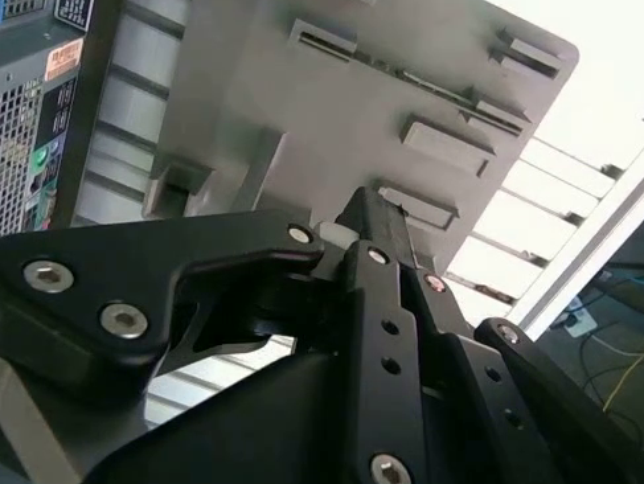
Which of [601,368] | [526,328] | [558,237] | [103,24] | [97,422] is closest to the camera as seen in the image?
[97,422]

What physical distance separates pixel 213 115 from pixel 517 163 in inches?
7.80

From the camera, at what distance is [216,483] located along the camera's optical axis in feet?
0.205

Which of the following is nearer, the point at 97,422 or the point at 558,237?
the point at 97,422

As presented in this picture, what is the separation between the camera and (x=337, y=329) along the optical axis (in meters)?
0.101

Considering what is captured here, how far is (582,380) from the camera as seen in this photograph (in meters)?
1.510

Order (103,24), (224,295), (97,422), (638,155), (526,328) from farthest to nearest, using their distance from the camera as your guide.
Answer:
1. (526,328)
2. (638,155)
3. (103,24)
4. (224,295)
5. (97,422)

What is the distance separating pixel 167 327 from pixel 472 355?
5.6 cm

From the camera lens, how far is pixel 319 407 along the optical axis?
80 mm

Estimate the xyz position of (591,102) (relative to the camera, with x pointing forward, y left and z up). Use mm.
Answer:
(316, -166, 86)

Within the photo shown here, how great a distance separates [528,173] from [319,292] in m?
0.271

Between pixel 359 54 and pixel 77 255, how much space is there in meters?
0.252

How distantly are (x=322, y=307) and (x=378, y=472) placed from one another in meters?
0.055

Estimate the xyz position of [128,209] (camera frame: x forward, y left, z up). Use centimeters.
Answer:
(37.8, 13.8, 2.3)

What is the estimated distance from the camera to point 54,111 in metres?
0.302

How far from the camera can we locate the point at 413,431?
0.073 m

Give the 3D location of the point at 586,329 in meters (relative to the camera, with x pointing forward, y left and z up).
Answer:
(1.379, -0.711, -0.237)

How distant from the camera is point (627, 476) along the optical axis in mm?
87

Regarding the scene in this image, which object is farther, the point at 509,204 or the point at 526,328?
the point at 526,328

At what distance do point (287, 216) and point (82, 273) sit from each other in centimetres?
5.3

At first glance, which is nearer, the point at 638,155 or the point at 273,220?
the point at 273,220

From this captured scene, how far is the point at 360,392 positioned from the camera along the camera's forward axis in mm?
76

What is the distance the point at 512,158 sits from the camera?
0.330m
